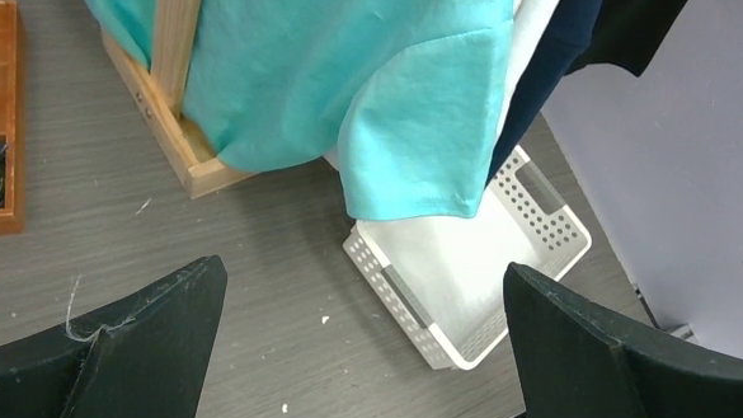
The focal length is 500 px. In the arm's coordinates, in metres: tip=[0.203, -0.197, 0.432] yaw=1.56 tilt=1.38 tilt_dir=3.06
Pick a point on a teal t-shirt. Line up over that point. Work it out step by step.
Teal t-shirt: at (354, 28)
Going straight down, the gripper lands at: (213, 411)
Offset right in the picture ≈ 0.027 m
Offset up in the picture ≈ 0.213 m
Picture right, in the arm's axes = (cos(yaw), sin(yaw)) = (cos(1.56), sin(1.56)) = (0.011, 1.000)
Picture up, in the arm's axes = (-sin(yaw), cos(yaw)) = (-1.000, 0.011)
Move = offset right × picture right + offset up × picture up = 0.027 × (0.011, 1.000) + 0.213 × (-1.000, 0.011) = (-0.213, 0.029) m
Target = tip + move = (0.203, -0.197) + (-0.213, 0.029) = (-0.010, -0.168) m
Distance to move = √((-0.213)² + 0.029²) = 0.215 m
Lined up already (within 0.02 m)? 0.215 ≥ 0.02, so no
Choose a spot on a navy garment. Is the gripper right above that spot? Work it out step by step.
Navy garment: at (567, 37)
Going straight down, the gripper lands at: (213, 411)
Offset right in the picture ≈ 0.167 m
Offset up in the picture ≈ 0.215 m
Picture right, in the arm's axes = (cos(yaw), sin(yaw)) = (cos(1.56), sin(1.56)) = (0.011, 1.000)
Picture up, in the arm's axes = (-sin(yaw), cos(yaw)) = (-1.000, 0.011)
Move = offset right × picture right + offset up × picture up = 0.167 × (0.011, 1.000) + 0.215 × (-1.000, 0.011) = (-0.213, 0.169) m
Target = tip + move = (0.203, -0.197) + (-0.213, 0.169) = (-0.010, -0.028) m
Distance to move = √((-0.213)² + 0.169²) = 0.272 m
Lined up (within 0.02 m)? 0.272 ≥ 0.02, so no
